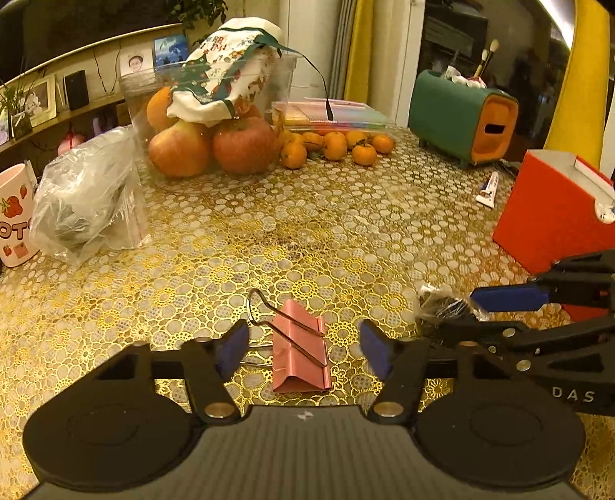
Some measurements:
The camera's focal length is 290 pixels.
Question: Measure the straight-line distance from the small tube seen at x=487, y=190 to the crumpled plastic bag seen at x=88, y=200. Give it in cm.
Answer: 48.5 cm

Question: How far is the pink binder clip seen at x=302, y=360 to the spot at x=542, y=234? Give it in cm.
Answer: 25.7 cm

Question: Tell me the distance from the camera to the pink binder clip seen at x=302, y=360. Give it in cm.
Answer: 14.4 cm

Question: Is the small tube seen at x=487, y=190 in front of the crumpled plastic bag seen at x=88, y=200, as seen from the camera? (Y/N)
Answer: N

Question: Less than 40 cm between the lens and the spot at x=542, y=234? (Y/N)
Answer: Y

